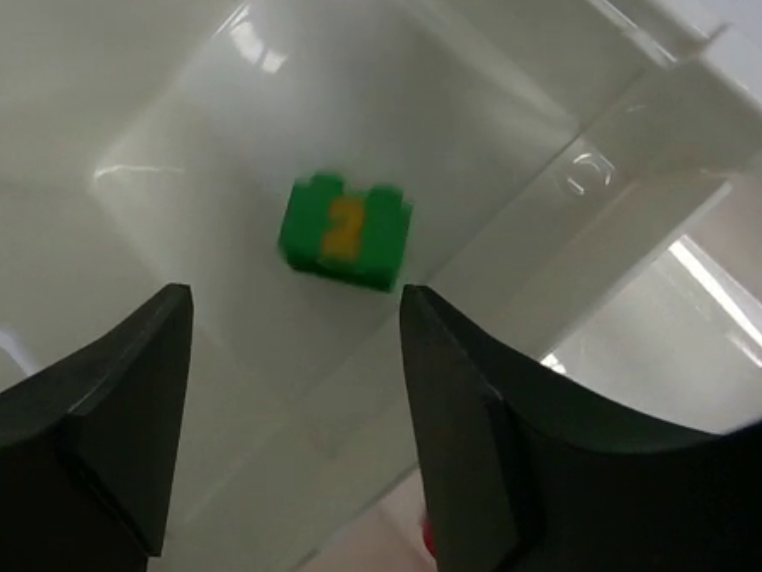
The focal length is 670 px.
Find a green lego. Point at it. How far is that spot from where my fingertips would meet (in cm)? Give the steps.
Where the fingertips would meet: pixel (293, 301), depth ≈ 14.9 cm
Green lego: pixel (341, 234), depth ≈ 17.8 cm
Ahead = object depth − fingertip depth = 17.8 − 14.9 = 2.9 cm
Right of the fingertips ≈ 1.2 cm
Down from the fingertips ≈ -1.4 cm
Total distance = √(ahead² + right² + down²) = √(2.9² + 1.2² + (-1.4)²) = 3.4 cm
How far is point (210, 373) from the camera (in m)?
0.22
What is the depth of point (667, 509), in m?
0.05
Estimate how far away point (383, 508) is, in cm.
20.4
